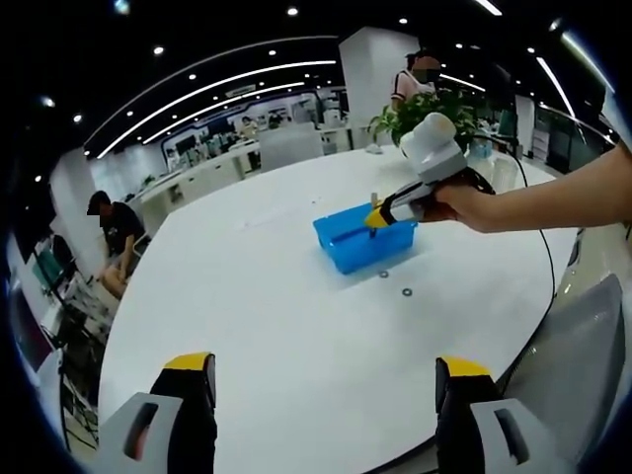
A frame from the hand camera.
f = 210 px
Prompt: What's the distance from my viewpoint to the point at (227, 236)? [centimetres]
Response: about 53.3 cm

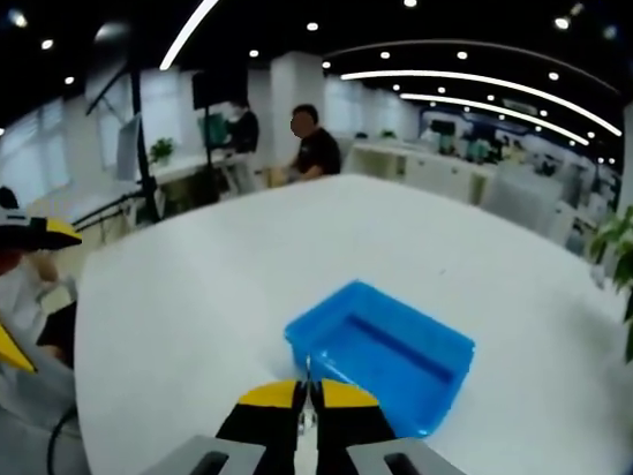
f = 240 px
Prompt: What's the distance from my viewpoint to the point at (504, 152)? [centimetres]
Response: about 343.7 cm

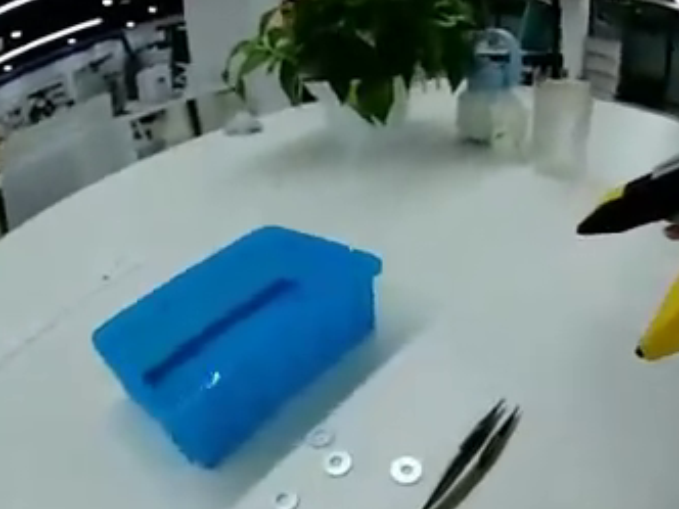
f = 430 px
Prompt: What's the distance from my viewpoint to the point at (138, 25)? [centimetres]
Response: about 421.6 cm

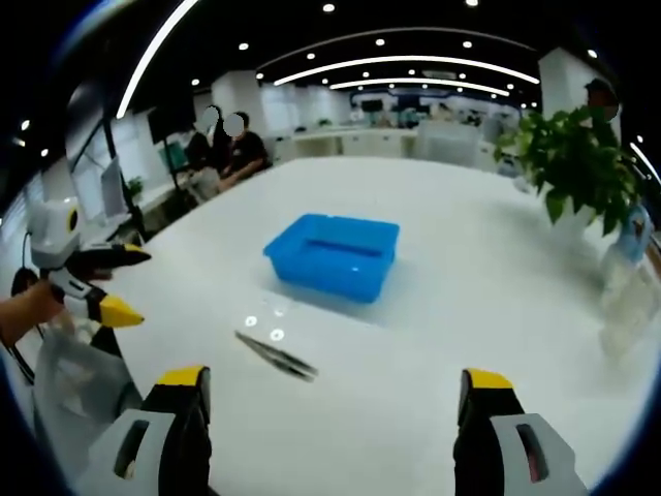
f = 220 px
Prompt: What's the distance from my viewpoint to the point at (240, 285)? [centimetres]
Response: about 32.9 cm

